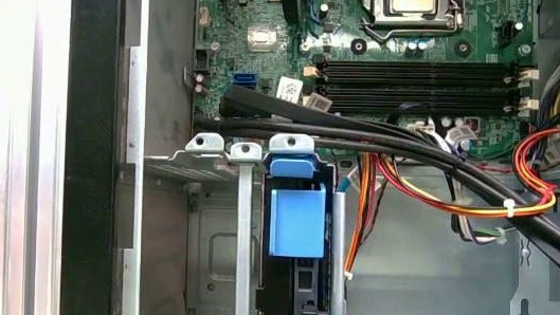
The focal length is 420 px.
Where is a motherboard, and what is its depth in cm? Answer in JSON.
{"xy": [410, 34], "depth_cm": 30.2}
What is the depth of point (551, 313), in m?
0.25
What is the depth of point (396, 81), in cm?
29.5
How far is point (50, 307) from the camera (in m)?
0.33
